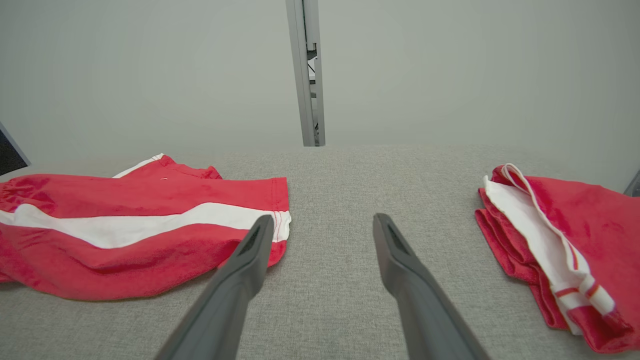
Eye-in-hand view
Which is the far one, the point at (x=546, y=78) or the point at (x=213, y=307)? point at (x=546, y=78)
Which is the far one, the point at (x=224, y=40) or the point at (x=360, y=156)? point at (x=224, y=40)
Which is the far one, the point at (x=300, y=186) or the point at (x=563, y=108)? point at (x=563, y=108)
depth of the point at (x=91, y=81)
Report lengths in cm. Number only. 65.2
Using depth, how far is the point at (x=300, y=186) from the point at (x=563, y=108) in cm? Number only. 74.0
